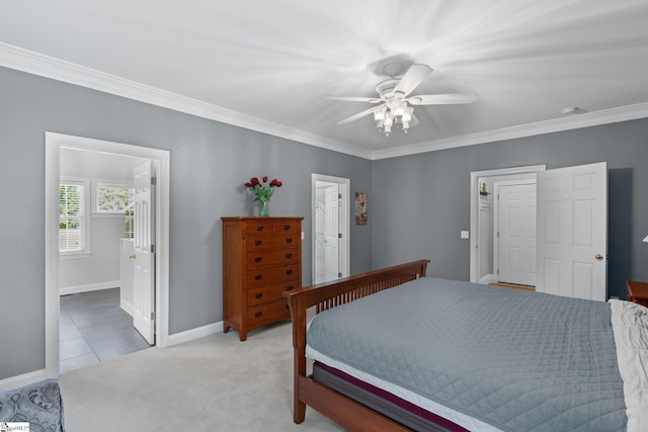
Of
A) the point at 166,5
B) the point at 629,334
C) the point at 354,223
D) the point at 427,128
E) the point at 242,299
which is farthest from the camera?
the point at 354,223

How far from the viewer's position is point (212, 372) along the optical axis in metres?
2.70

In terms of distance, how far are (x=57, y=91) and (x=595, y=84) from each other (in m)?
4.80

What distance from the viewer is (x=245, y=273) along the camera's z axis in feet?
11.1

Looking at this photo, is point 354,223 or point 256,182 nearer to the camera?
point 256,182

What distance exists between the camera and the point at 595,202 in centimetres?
352

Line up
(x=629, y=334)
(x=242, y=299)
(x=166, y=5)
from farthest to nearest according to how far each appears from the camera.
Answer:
(x=242, y=299)
(x=166, y=5)
(x=629, y=334)

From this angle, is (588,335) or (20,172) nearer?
(588,335)

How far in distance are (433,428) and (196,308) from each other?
9.18 ft

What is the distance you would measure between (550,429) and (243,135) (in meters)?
3.77

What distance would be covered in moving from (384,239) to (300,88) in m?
3.44

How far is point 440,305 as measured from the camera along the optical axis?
7.22ft

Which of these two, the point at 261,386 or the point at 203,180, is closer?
the point at 261,386

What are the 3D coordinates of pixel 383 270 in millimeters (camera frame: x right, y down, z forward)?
(536, 494, 2824)

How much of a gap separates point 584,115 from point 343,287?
373cm

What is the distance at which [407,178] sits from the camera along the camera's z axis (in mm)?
5414

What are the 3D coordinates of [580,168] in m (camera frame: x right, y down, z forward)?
(3.00, -0.56, 3.65)

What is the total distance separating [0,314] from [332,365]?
2.54m

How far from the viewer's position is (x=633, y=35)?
2162mm

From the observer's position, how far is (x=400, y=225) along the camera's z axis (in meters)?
5.51

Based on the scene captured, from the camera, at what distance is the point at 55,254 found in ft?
8.48

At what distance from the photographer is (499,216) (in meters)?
6.42

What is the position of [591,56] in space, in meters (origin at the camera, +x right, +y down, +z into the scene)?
(2.09, -1.25, 2.43)
